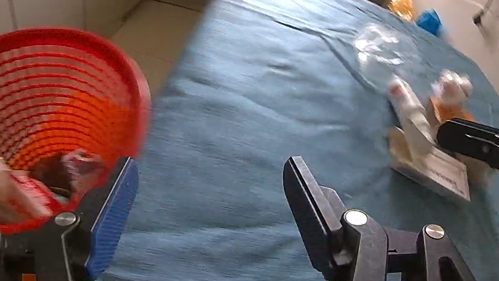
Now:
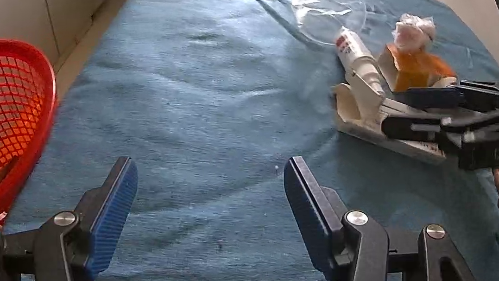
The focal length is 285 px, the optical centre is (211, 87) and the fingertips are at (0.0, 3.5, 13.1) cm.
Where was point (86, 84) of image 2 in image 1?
[178, 96]
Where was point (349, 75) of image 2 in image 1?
[405, 121]
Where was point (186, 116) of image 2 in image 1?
[274, 141]
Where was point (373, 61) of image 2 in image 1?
[423, 111]
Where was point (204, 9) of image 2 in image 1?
[276, 39]
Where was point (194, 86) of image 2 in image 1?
[278, 113]
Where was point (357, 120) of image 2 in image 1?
[409, 162]
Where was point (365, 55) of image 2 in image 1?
[418, 105]
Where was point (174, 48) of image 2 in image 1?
[257, 73]
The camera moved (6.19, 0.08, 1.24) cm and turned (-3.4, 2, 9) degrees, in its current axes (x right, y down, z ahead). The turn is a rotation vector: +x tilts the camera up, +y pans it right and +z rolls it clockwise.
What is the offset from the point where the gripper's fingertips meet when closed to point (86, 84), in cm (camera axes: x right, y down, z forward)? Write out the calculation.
In image 1: (178, 96)
Lens distortion: too large to triangulate
Depth ~ 20.2 cm
Right of the camera ~ -9.4 cm
Down from the camera ~ -0.2 cm
Offset = (right, down, depth) - fingertips = (-9.4, -0.2, 20.2) - (0.0, 3.5, 13.1) = (-9.4, -3.7, 7.1) cm
Between the fingers? no
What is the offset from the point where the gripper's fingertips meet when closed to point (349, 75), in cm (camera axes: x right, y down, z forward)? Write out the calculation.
In image 1: (405, 121)
Lens distortion: too large to triangulate
Depth ~ 22.3 cm
Right of the camera ~ 11.8 cm
Down from the camera ~ -1.0 cm
Offset = (right, down, depth) - fingertips = (11.8, -1.0, 22.3) - (0.0, 3.5, 13.1) = (11.8, -4.5, 9.2) cm
Between the fingers? no
